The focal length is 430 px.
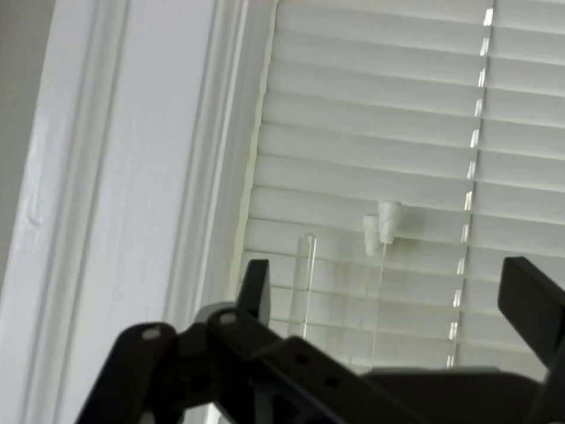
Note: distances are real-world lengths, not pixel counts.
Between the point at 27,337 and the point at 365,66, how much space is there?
0.768 ft

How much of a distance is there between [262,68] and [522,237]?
183mm

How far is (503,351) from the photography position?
24.0 centimetres

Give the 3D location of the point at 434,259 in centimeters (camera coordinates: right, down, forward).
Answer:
(8.9, 2.8, 24.8)

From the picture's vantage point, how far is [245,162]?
0.254m

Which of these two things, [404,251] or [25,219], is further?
[404,251]

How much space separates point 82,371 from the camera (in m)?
0.224

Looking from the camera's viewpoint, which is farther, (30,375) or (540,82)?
(540,82)

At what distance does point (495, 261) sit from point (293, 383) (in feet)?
0.665

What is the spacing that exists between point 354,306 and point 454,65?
0.512 feet

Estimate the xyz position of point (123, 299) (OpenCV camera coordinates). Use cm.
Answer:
(-8.1, 4.5, 22.7)

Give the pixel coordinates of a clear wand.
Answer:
[309,259]

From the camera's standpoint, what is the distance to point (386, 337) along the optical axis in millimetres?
246

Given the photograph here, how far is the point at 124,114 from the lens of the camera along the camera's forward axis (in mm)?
231

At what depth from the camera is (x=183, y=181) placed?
0.762 ft

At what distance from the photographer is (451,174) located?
25.0 centimetres

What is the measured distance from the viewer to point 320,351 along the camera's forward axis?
0.093 meters

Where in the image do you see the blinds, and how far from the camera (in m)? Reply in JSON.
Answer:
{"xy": [362, 106], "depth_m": 0.257}

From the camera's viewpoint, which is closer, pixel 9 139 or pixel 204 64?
pixel 204 64
